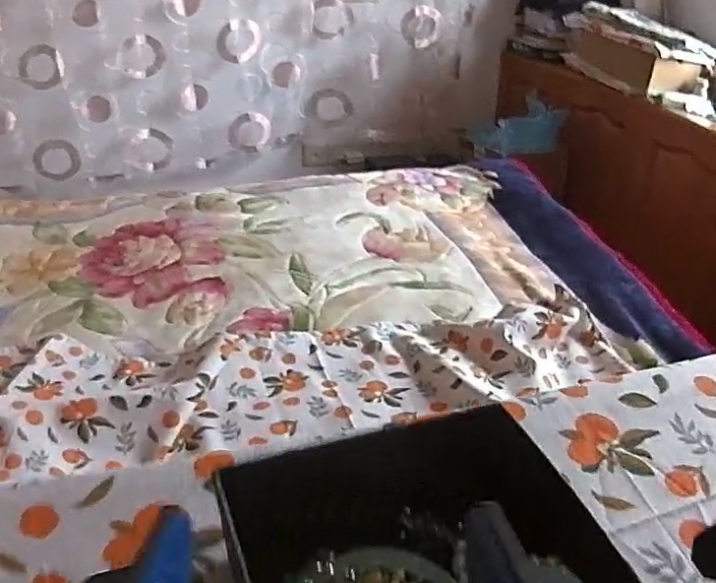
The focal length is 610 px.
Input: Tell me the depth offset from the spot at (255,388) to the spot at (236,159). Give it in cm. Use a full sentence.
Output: How much farther the spot at (236,159) is than the spot at (255,388) from the camera: 127.5 cm.
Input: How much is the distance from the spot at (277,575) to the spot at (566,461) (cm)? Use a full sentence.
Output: Going straight from the spot at (277,575) to the spot at (566,461) covers 16.5 cm.
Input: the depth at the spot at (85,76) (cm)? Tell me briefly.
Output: The depth at the spot at (85,76) is 169.8 cm.
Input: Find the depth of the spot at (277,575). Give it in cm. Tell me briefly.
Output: The spot at (277,575) is at a depth of 23.2 cm.
